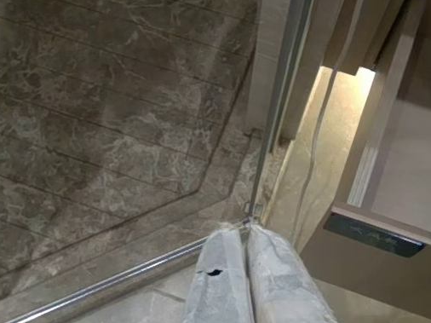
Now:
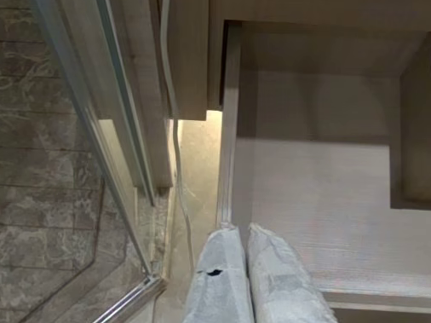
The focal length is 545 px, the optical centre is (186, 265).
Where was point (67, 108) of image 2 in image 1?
[210, 40]
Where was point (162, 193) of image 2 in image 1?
[282, 144]
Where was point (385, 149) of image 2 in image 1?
out of view
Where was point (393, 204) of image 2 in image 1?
out of view
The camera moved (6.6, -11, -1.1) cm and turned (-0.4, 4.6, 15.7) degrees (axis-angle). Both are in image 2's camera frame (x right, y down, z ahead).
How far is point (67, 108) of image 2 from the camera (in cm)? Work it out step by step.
Match in image 1: (210, 40)
Lens distortion: small
Without the rotation = (210, 40) rotated by (0.4, -4.6, -15.7) degrees = (104, 43)
Parallax in y = 43 − 108 = -65 px
Pixels from centre = 43 − 265 = -222 px
Depth = (focal length × move down − pixels from centre × move ahead) ÷ parallax = (545 × (-11) − (-222) × (-1.1)) ÷ (-65) = (-5995 − 244.2) ÷ (-65) = -6239.2 ÷ (-65) = 96.0 cm
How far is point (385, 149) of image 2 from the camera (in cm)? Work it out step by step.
Match in image 1: out of view, so can't triangulate
Depth ≈ 74.3 cm
